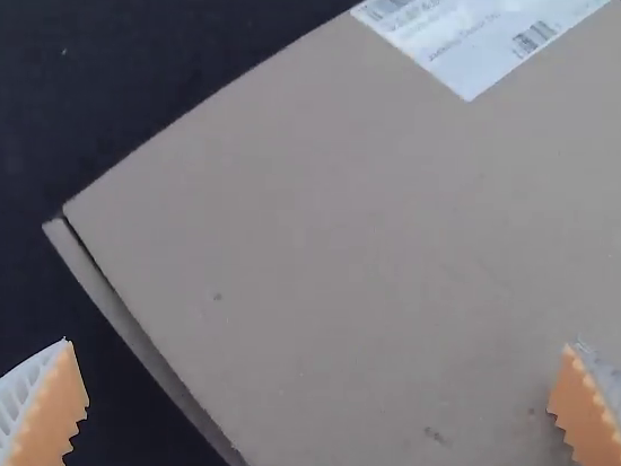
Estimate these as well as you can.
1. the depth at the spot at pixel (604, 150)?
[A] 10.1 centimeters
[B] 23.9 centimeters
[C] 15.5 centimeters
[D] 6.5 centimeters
[C]
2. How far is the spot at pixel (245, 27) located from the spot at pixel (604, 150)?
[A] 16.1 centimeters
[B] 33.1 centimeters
[A]
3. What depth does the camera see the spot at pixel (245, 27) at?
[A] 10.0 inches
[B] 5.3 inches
[A]
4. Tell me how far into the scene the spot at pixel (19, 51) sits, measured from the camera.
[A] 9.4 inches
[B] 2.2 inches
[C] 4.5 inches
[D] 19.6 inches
[A]
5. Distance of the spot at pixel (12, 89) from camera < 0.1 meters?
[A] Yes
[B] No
[B]
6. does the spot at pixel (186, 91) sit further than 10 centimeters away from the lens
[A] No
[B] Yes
[B]
